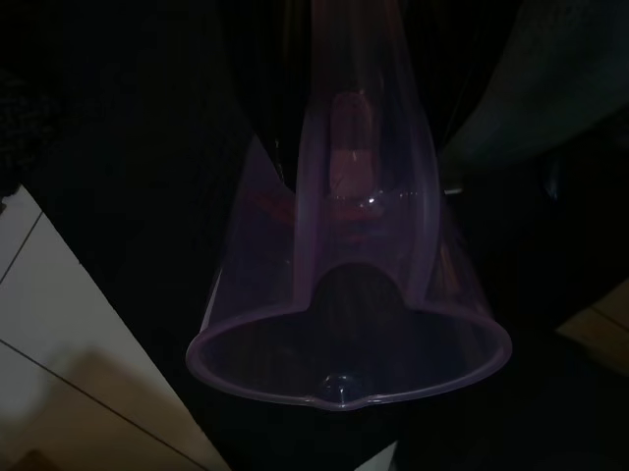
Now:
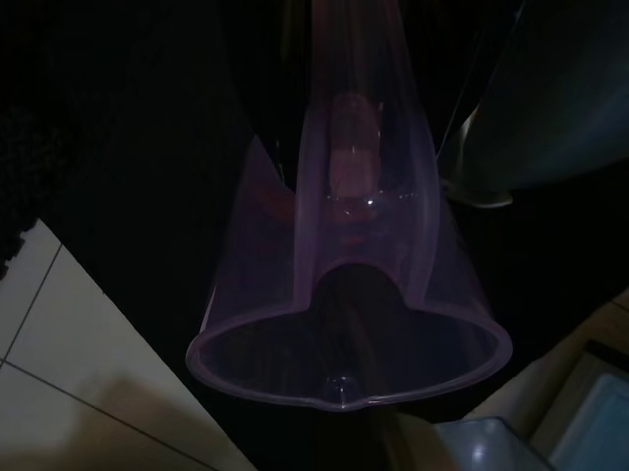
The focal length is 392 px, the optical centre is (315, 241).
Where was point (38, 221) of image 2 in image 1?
[21, 187]
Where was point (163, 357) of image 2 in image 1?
[134, 332]
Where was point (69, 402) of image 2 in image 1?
[36, 371]
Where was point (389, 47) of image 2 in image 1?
on the gripper
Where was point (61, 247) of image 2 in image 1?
[41, 215]
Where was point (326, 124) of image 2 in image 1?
on the gripper
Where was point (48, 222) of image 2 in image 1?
[30, 190]
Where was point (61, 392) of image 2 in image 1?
[29, 361]
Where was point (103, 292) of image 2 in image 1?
[79, 262]
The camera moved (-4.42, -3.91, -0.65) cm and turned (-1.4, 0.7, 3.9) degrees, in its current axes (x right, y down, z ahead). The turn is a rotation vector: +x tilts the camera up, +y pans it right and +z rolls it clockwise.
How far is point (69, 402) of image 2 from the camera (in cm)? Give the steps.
In image 1: (36, 371)
Lens distortion: small
Corrected for the turn = (36, 371) rotated by (1.4, -0.7, -3.9) degrees = (40, 380)
Shift in x = 40 - 69 = -29 px
Pixels from centre = 40 - 315 = -275 px
Depth = (focal length * move right - pixels from centre * move ahead) / shift = (392 * (-4.42) - (-275) * (-0.65)) / (-29) = (-1732.64 - 178.75) / (-29) = -1911.39 / (-29) = 65.9 cm
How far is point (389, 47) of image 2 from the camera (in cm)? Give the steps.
In image 1: it moves with the camera, so can't triangulate
Depth by eye ≈ 7.4 cm
